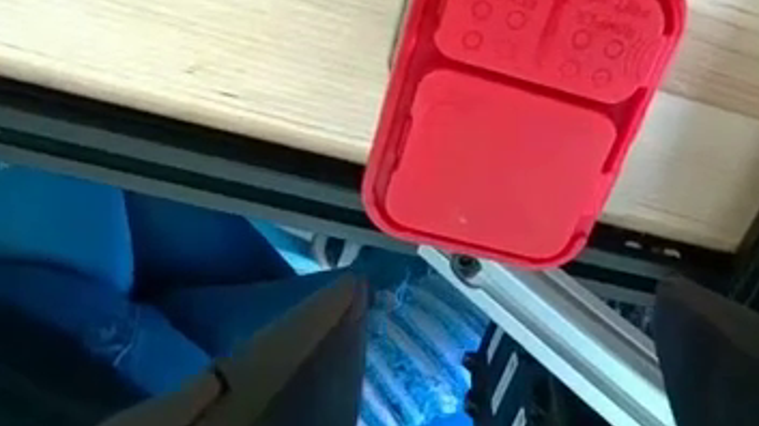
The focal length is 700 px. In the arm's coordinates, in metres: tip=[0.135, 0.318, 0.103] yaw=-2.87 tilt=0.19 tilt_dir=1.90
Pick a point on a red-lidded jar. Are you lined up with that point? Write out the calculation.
Red-lidded jar: pixel (519, 95)
Where the gripper would land: (505, 196)
Error right in the picture ≈ 0.002 m
Error up in the picture ≈ 0.021 m
Picture right, in the arm's axes = (cos(yaw), sin(yaw)) = (cos(-2.87), sin(-2.87)) = (-0.963, -0.268)
Picture up, in the arm's axes = (-sin(yaw), cos(yaw)) = (0.268, -0.963)
Move = error right × picture right + error up × picture up = 0.002 × (-0.963, -0.268) + 0.021 × (0.268, -0.963) = (0.004, -0.021) m
Goal = tip + move = (0.135, 0.318) + (0.004, -0.021) = (0.139, 0.297) m
Distance to move = √(0.004² + (-0.021)²) = 0.021 m
Lined up (within 0.02 m)? 0.021 ≥ 0.02, so no
